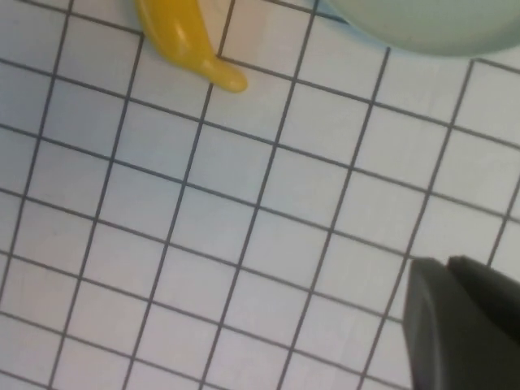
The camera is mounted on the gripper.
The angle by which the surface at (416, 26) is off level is 7°.
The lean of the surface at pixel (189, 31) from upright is 44°.
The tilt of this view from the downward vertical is 6°.
